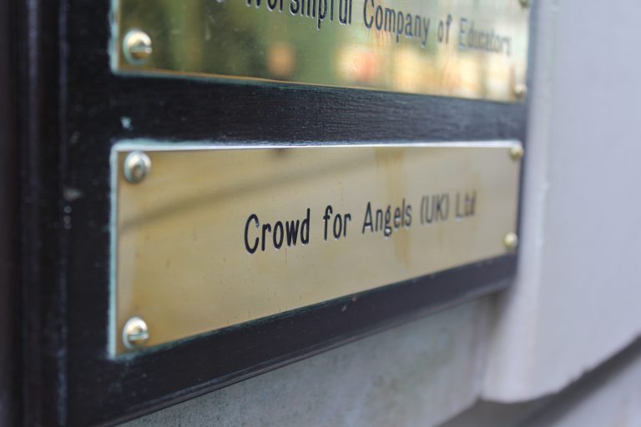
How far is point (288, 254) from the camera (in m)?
0.442
